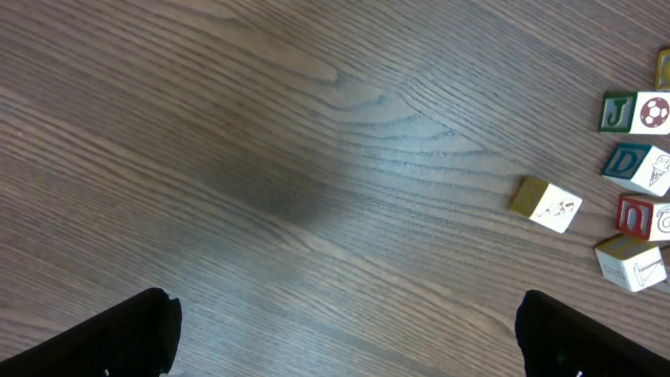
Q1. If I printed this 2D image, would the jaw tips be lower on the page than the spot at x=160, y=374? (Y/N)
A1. N

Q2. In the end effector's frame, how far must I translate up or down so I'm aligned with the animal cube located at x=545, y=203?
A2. 48 mm down

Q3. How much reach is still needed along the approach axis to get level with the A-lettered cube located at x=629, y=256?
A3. about 145 mm

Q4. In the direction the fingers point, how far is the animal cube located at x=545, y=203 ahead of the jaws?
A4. about 150 mm

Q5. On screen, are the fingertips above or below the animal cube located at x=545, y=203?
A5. below

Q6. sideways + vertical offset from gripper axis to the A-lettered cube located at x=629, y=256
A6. 233 mm to the right, 92 mm down

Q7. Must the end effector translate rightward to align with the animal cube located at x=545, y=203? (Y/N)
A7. Y

